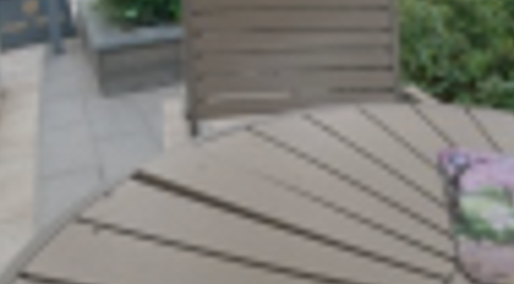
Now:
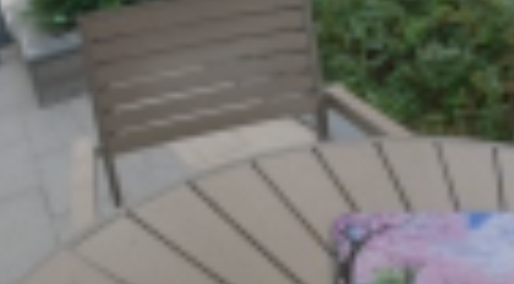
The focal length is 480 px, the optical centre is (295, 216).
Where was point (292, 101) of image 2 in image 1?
[372, 93]
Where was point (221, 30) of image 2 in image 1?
[314, 19]
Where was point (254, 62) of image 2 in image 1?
[341, 53]
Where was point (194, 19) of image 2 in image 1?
[290, 5]
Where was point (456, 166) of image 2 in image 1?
out of view
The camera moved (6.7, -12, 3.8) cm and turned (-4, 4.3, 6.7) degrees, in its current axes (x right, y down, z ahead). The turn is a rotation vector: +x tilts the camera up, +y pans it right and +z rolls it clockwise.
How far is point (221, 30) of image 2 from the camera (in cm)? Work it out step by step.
Match in image 1: (314, 19)
Lens distortion: too large to triangulate
Depth by eye: about 93.0 cm
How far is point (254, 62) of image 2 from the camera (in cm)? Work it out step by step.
Match in image 1: (341, 53)
Lens distortion: too large to triangulate
Depth by eye: about 96.9 cm
